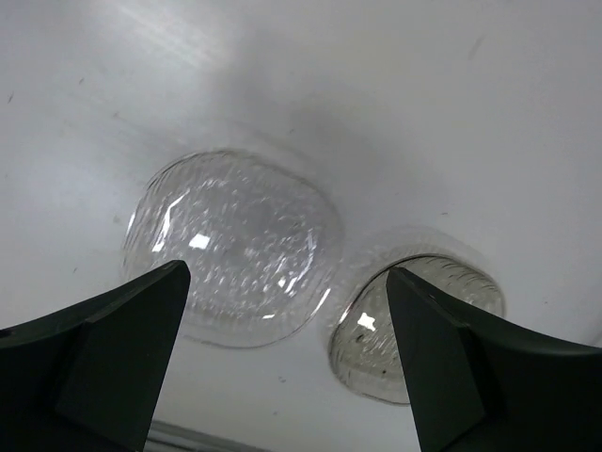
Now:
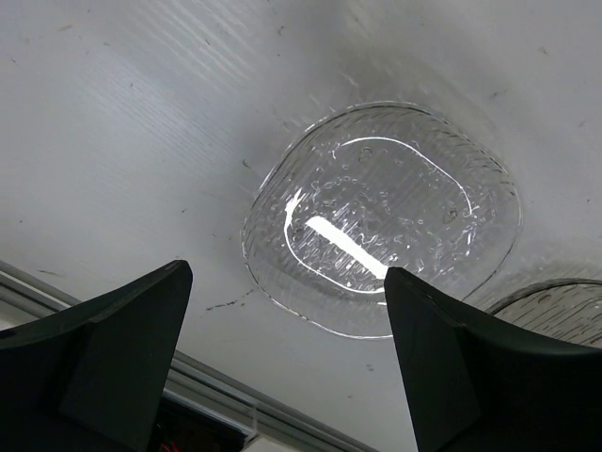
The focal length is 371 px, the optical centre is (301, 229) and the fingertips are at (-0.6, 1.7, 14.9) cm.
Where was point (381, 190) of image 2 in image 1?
[228, 217]
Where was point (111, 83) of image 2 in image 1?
out of view
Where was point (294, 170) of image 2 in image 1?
[151, 213]
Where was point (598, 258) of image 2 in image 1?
[426, 237]
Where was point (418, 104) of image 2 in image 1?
[233, 148]
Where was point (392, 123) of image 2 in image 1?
[220, 165]
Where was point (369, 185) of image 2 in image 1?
[217, 214]
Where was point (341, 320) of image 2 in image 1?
[221, 334]
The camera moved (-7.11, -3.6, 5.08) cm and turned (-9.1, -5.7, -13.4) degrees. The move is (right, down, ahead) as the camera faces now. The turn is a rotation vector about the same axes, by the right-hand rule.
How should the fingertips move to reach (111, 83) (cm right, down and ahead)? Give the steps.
Same point in image 1: out of view, so can't triangulate
Depth: about 18.2 cm
Right of the camera: about -9.4 cm
Down from the camera: about -7.3 cm
Offset = (right, down, depth) - fingertips = (-9.4, -7.3, 18.2) - (-0.6, 1.7, 14.9) = (-8.8, -9.0, 3.3) cm
Between the fingers? no
